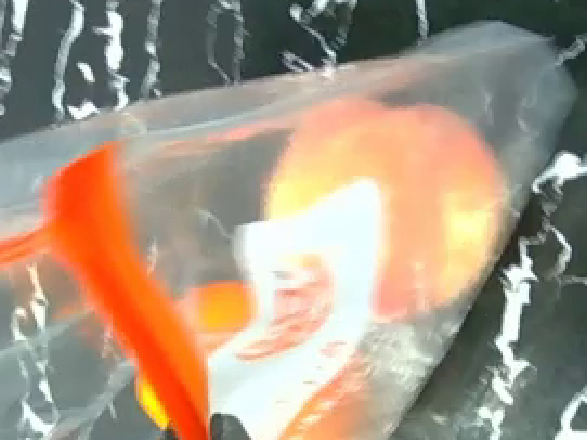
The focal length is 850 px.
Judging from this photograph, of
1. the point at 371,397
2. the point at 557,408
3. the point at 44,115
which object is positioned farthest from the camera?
the point at 44,115

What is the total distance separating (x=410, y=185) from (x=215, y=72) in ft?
0.368

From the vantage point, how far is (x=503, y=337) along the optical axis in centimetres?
35.6

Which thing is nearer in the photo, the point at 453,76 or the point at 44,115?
the point at 453,76

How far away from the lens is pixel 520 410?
35.1 centimetres

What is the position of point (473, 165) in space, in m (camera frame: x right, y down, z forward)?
(0.075, -0.022, 0.370)

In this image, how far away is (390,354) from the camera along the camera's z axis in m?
0.371

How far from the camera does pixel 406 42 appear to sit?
381 mm

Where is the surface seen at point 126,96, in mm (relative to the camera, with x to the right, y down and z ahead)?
(-87, -63, 443)

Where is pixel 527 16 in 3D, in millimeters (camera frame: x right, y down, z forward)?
(93, -80, 360)

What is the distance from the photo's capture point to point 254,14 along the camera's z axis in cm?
41.4

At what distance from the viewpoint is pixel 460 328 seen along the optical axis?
363 millimetres

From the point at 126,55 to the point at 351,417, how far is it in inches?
8.56

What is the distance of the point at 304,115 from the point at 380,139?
41 mm

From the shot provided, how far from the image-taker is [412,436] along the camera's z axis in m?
0.369

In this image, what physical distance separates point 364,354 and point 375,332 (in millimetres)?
11

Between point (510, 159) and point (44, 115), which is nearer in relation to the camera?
point (510, 159)

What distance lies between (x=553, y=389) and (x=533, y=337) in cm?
2.2

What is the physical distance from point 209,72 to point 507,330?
18.7cm

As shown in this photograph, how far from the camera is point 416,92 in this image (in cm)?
38.3

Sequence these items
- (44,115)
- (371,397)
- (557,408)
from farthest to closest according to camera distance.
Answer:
(44,115)
(371,397)
(557,408)

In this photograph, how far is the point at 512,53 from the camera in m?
0.361
